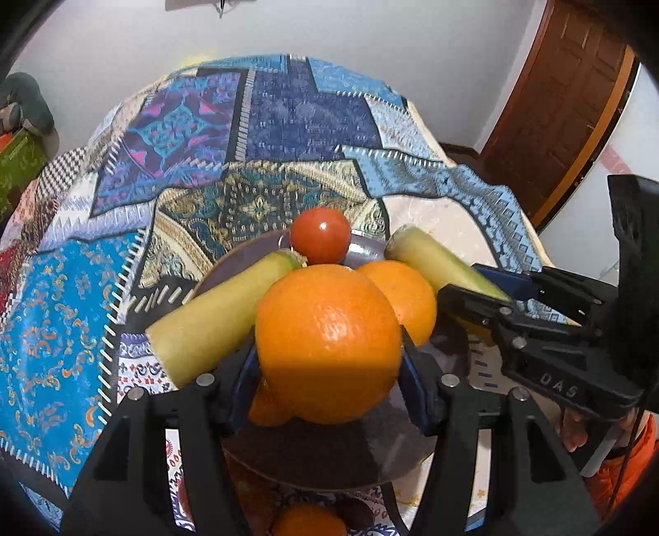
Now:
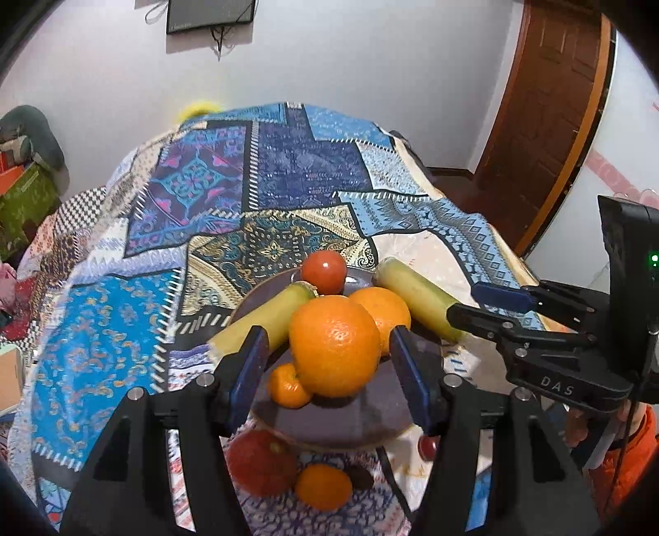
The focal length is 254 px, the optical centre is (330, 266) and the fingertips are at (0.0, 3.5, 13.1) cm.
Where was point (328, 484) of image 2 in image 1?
[316, 525]
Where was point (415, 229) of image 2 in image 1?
[433, 195]
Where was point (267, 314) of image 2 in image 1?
[237, 293]
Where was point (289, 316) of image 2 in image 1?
[262, 294]
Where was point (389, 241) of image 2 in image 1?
[403, 205]
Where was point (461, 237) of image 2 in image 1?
[488, 210]
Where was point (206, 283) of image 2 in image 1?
[169, 246]
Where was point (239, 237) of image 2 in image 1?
[218, 190]
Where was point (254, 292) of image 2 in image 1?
[227, 259]
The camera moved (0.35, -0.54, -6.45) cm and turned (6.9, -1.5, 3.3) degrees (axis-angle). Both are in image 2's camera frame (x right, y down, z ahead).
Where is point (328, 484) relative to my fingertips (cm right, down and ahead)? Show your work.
Same point in image 1: (316, 525)
Lens distortion: too large to triangulate
Depth ~ 11.2 cm
Right of the camera ~ -0.1 cm
Down from the camera ~ 13.3 cm
Offset = (right, down, depth) - fingertips = (-0.1, 13.3, 11.2) - (0.0, 3.5, 13.1) = (-0.1, 9.8, -1.9) cm
Would closing now pinch that exact spot? no
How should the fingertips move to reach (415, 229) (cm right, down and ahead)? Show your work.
Same point in image 1: (433, 195)
Lens distortion: too large to triangulate
Depth ~ 34.0 cm
Right of the camera ~ 11.9 cm
Down from the camera ~ -5.1 cm
Offset = (right, down, depth) - fingertips = (11.9, -5.1, 34.0) - (0.0, 3.5, 13.1) = (11.9, -8.6, 20.9) cm
Would closing now pinch that exact spot? no
